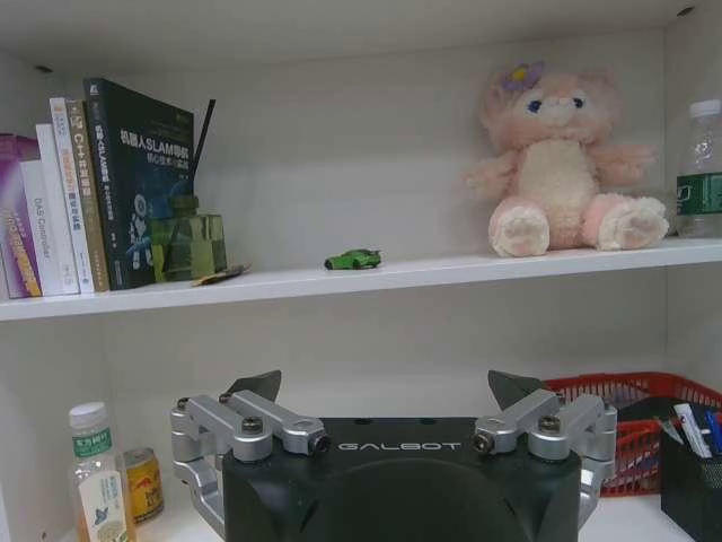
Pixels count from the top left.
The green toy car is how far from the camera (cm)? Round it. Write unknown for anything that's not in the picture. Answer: 56
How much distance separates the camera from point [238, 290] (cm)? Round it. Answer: 50
